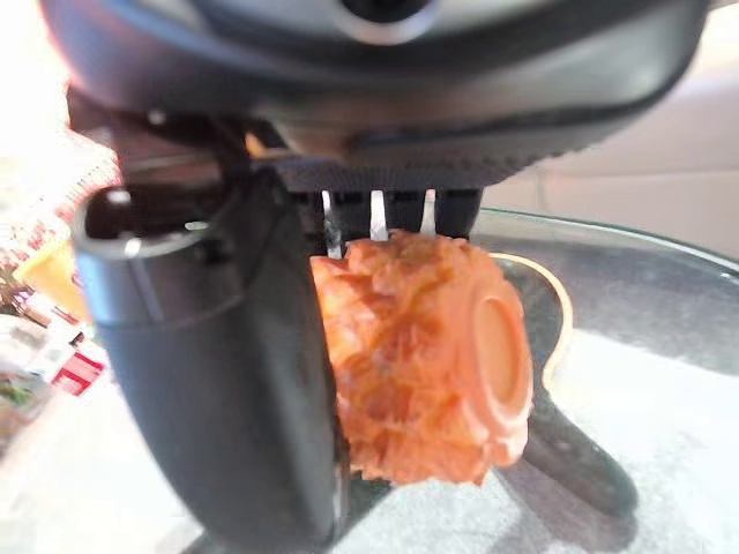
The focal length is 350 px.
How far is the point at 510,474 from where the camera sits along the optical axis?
0.170 metres

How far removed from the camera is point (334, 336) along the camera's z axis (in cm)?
10.0

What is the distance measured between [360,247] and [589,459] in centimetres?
14.4

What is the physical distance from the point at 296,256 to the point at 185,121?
2.5cm

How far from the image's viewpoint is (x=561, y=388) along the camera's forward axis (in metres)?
0.187

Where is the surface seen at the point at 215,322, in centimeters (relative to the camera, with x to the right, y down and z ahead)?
(-2.2, 0.5, 5.1)

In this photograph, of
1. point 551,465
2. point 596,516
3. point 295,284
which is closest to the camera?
point 295,284

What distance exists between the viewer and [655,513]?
13.1cm

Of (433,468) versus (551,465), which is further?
(551,465)

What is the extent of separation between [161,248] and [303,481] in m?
0.052

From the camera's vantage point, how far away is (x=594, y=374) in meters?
0.181

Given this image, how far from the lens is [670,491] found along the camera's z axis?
13.2 centimetres

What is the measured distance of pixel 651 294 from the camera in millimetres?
193

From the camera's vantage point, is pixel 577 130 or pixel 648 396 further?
pixel 648 396

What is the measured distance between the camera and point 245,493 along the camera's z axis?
63mm

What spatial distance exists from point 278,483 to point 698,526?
155 millimetres

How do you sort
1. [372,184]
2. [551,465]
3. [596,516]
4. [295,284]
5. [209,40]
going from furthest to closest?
[551,465] > [596,516] > [372,184] > [295,284] > [209,40]

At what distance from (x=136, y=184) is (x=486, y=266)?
0.304ft

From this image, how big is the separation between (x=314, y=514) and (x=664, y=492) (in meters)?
0.145

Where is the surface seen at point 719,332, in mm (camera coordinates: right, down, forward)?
(164, 22, 159)

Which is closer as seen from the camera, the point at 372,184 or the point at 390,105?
the point at 390,105

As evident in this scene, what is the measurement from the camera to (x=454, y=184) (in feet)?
0.287

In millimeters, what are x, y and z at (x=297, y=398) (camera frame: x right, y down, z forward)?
(-13, 21, 63)
